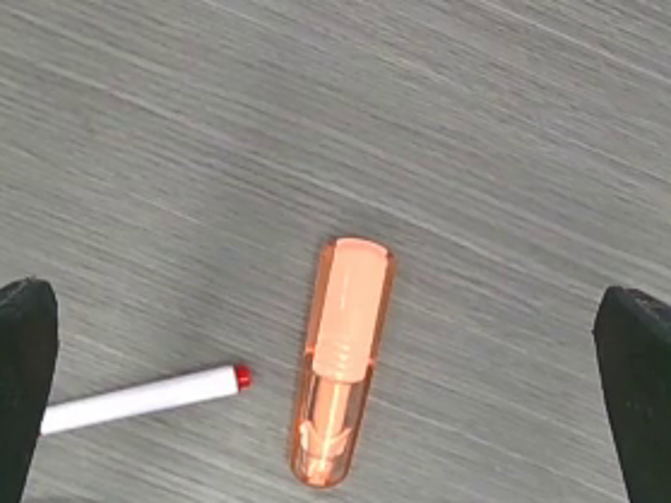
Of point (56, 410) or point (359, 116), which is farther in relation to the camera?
point (359, 116)

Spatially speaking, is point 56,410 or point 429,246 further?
point 429,246

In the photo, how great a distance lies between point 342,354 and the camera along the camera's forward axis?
0.33 meters

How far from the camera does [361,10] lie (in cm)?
35.1

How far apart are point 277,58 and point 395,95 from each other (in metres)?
0.05

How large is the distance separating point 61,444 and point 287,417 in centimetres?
7.7

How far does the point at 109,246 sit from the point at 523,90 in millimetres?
164

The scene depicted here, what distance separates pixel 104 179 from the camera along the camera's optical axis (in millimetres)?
334

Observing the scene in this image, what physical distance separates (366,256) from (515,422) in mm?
82

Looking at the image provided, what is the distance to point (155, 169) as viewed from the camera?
0.34 meters

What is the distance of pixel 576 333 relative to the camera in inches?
13.79

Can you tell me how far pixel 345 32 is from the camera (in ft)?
1.15

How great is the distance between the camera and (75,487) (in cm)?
32.4

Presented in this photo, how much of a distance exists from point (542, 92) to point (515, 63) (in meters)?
0.01

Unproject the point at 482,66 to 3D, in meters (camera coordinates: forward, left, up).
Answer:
(0.355, -0.056, 0.071)

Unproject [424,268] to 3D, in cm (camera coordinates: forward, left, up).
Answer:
(34.5, -3.2, -0.6)

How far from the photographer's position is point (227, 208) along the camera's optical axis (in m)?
0.34

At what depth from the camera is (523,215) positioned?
0.35 meters

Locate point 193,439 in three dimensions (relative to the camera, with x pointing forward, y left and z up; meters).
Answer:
(0.330, 0.049, -0.064)

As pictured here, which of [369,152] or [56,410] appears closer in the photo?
[56,410]
